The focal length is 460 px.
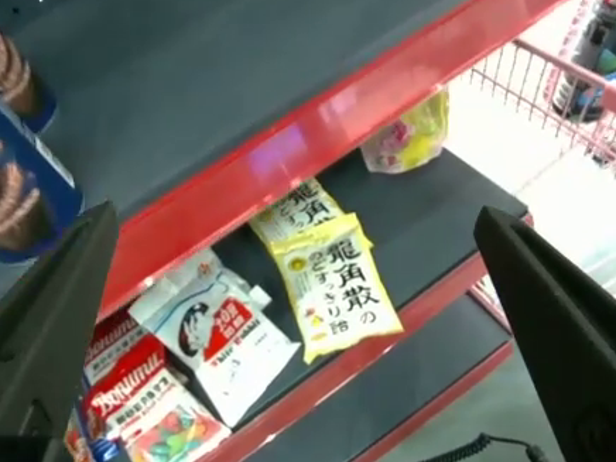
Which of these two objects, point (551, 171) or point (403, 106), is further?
point (551, 171)

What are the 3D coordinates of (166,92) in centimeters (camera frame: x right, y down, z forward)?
(-9.5, -9.2, 30.5)

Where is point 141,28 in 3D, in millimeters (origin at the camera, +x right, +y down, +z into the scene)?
(-132, -160, 362)

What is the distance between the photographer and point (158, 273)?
27.1cm

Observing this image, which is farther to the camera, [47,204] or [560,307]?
[47,204]

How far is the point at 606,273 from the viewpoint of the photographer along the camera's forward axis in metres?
1.133

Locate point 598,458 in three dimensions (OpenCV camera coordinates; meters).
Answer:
(0.050, 0.040, 0.086)

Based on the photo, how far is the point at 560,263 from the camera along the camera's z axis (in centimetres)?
10.7

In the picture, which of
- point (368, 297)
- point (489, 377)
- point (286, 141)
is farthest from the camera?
point (489, 377)

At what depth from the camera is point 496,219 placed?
12.3cm

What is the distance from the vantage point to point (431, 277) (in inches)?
25.95

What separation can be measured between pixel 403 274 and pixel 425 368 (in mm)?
389

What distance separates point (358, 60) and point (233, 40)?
0.094 meters

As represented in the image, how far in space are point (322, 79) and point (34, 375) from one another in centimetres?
23.9

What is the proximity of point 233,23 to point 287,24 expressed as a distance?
4.3 cm

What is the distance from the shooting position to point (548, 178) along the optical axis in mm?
1258

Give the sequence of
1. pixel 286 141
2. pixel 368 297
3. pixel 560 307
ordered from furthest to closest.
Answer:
pixel 368 297 → pixel 286 141 → pixel 560 307

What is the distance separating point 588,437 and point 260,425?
1.828ft

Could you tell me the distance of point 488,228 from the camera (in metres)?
0.127

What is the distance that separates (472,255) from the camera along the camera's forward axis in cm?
67.1

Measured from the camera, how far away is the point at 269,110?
0.895ft

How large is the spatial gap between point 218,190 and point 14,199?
0.106 meters
